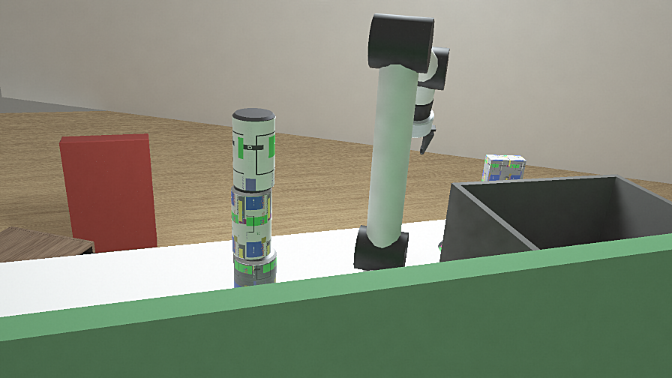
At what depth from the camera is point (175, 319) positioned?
27.2 cm

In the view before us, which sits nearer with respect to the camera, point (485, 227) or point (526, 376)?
point (526, 376)

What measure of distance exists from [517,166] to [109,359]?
1244 millimetres

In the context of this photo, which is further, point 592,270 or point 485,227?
point 485,227

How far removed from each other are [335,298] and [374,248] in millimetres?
658

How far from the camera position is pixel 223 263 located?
45.37 inches

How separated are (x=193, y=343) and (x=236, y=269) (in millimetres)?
633

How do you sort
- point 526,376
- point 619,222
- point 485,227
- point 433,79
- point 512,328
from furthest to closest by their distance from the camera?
1. point 619,222
2. point 433,79
3. point 485,227
4. point 526,376
5. point 512,328

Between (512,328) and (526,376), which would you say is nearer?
(512,328)

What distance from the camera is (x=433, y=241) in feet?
4.280

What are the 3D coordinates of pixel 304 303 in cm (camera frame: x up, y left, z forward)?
(-6.3, 1.7, 29.3)

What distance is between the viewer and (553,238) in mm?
1177

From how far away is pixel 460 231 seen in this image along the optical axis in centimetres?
103.8

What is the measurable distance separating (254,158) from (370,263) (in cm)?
29.5

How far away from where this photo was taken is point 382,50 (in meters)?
0.794

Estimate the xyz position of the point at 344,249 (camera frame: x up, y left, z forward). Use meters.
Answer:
(-0.140, -0.020, 1.241)

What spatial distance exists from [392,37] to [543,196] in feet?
1.788

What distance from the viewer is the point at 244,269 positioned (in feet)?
2.928

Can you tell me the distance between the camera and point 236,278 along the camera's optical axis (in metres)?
0.911

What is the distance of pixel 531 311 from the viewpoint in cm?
35.3

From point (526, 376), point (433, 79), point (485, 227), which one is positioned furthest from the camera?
point (433, 79)

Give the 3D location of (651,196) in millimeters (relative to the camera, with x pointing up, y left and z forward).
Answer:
(-16, -631, 1071)

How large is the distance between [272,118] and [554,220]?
687 millimetres
